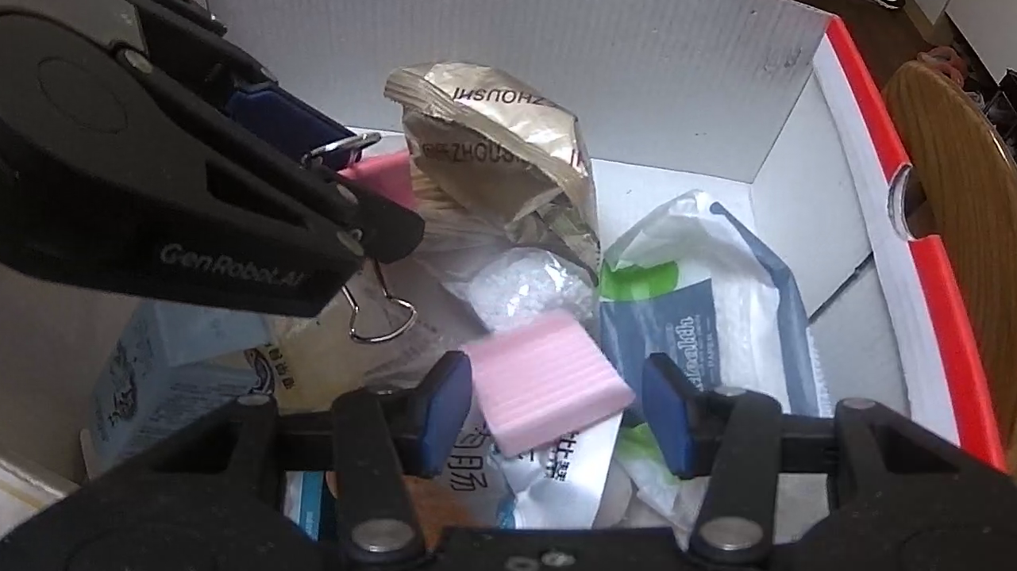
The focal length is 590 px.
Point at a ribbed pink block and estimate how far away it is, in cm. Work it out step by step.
Location: (543, 381)
Endpoints: (526, 324), (568, 431)
Apparent size = sqrt((568 - 526)**2 + (431 - 324)**2) = 115 px
Physical size ~ 3.2 cm
Distance = focal length * physical size / apparent size = 590 * 3.2 / 115 = 16.4 cm
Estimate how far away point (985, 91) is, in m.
1.763
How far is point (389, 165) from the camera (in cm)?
17.8
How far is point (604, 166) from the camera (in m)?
0.289
